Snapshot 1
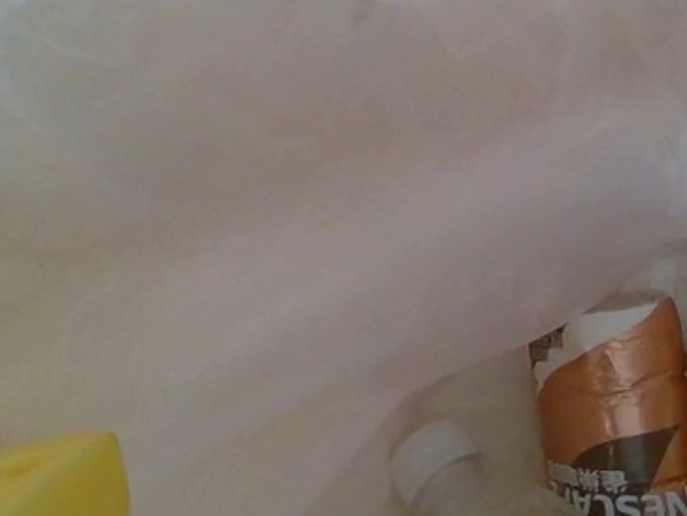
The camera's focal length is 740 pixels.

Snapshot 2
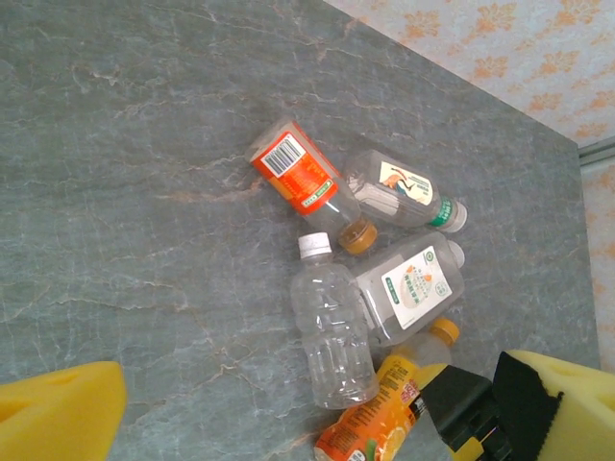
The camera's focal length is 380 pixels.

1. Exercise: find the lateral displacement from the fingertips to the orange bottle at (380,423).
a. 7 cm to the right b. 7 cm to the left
a. 7 cm to the right
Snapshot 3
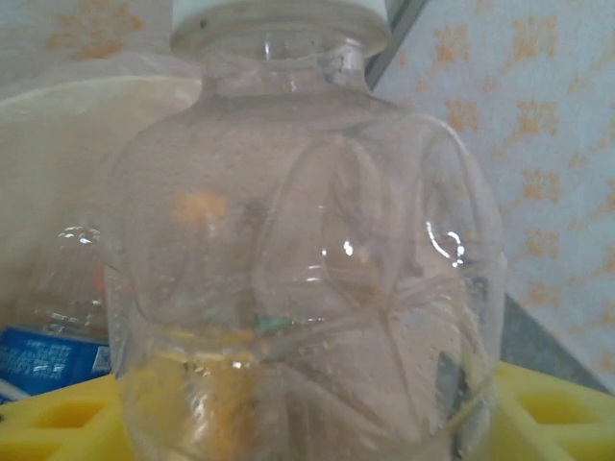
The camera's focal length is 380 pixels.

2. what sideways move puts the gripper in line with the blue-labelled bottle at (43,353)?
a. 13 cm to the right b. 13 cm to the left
b. 13 cm to the left
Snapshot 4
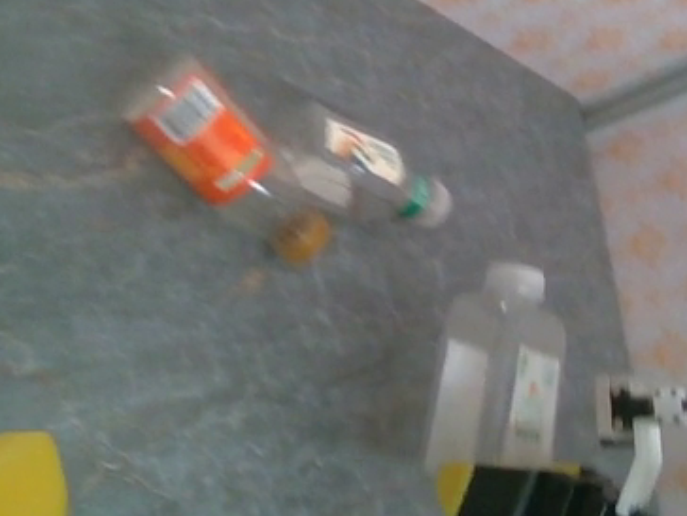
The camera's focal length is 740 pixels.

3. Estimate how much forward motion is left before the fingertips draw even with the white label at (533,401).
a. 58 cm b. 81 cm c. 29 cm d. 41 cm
c. 29 cm
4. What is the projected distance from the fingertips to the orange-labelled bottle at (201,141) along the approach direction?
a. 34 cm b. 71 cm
a. 34 cm
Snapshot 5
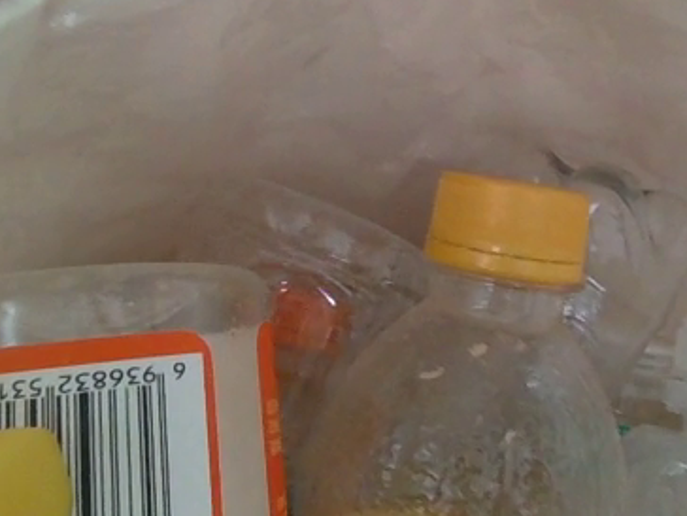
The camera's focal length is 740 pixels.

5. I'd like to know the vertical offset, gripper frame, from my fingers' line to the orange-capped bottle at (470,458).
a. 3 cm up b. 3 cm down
b. 3 cm down
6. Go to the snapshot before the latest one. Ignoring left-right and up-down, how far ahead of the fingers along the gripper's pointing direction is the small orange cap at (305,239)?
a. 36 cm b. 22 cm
a. 36 cm
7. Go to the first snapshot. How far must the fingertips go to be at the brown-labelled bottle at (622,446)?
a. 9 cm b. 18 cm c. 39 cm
b. 18 cm
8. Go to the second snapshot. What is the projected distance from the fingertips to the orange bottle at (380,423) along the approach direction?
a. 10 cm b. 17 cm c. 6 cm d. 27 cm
b. 17 cm
